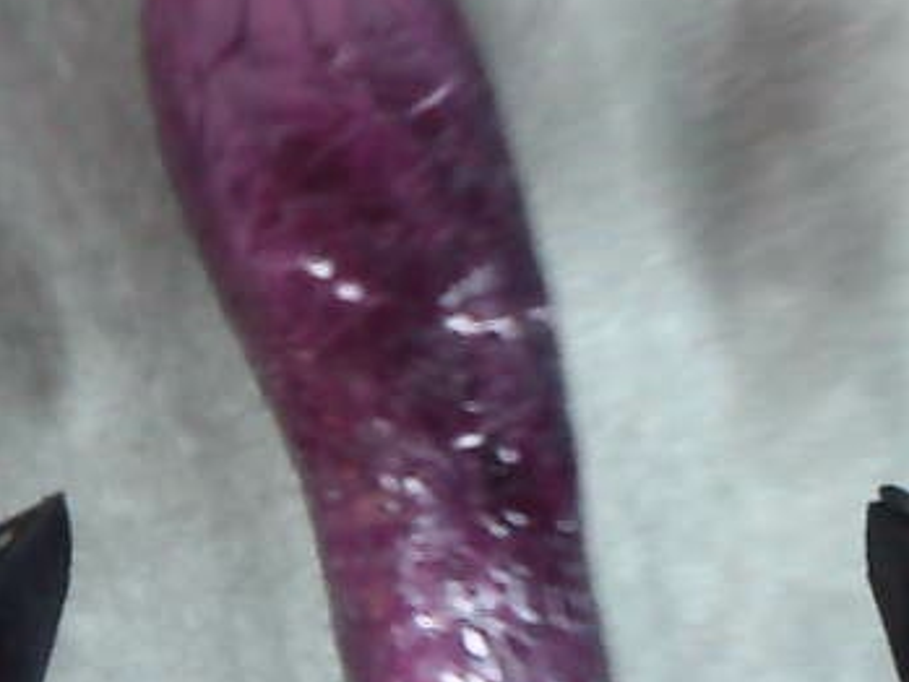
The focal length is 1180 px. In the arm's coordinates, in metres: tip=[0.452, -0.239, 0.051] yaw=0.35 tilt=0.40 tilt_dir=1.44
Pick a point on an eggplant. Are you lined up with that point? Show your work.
Eggplant: at (405, 420)
Spot straight below the gripper: (472, 531)
Gap right in the image ≈ -0.009 m
Gap up in the image ≈ 0.014 m
Image right, in the arm's axes = (cos(yaw), sin(yaw)) = (cos(0.35), sin(0.35)) = (0.939, 0.343)
Image up, in the arm's axes = (-sin(yaw), cos(yaw)) = (-0.343, 0.939)
Move = gap right × image right + gap up × image up = -0.009 × (0.939, 0.343) + 0.014 × (-0.343, 0.939) = (-0.013, 0.010) m
Goal = tip + move = (0.452, -0.239) + (-0.013, 0.010) = (0.439, -0.229) m
Length of the move = √((-0.013)² + 0.010²) = 0.016 m
Lined up (within 0.02 m)? 0.016 < 0.02, so yes
